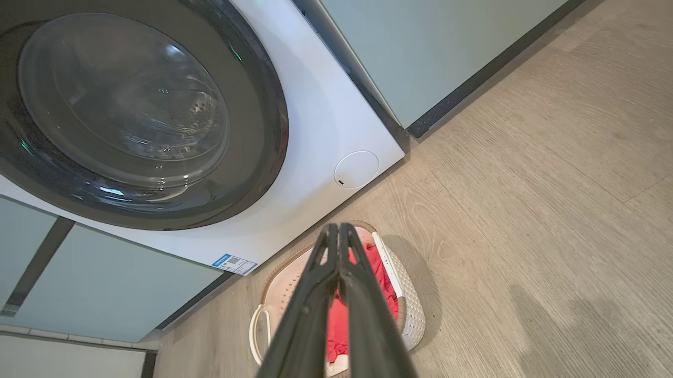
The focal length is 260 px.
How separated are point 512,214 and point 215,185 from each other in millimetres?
558

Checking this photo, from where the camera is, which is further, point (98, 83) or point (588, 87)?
point (588, 87)

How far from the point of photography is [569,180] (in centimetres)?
41.3

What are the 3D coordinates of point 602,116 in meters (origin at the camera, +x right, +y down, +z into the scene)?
(0.464, -0.123, 0.424)

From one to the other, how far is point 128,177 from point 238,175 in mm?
212

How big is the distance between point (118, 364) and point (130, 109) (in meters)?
0.99

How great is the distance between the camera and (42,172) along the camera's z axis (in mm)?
412

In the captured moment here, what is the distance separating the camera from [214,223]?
577 millimetres

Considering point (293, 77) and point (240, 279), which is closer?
point (293, 77)

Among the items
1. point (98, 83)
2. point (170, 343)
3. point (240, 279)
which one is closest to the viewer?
point (98, 83)

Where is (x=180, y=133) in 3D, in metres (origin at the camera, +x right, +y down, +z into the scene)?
(-0.283, -0.100, 0.471)

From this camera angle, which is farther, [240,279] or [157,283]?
[240,279]

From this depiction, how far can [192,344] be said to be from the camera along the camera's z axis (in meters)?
0.86

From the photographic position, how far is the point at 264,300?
516 mm

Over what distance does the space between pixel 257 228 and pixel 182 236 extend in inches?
6.79

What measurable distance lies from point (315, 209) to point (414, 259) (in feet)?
0.90

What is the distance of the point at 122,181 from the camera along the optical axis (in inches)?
19.38

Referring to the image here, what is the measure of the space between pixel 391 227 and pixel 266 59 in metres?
0.42

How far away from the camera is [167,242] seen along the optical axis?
61.5cm

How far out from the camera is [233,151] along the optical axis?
0.48 m

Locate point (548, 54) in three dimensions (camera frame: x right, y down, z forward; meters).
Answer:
(0.474, -0.294, 0.549)

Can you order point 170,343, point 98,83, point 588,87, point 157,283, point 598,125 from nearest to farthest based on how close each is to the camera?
point 98,83, point 598,125, point 588,87, point 157,283, point 170,343

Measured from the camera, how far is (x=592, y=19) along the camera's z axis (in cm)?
51.9
